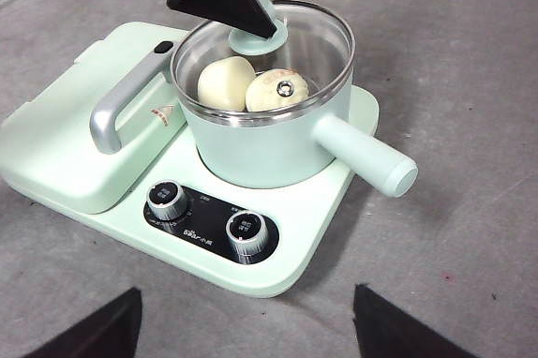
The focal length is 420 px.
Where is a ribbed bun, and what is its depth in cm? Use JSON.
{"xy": [273, 92], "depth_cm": 34.5}
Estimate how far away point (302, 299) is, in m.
0.373
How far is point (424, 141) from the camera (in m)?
0.460
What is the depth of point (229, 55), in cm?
39.4
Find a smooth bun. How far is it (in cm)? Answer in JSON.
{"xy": [224, 82], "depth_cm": 38.0}
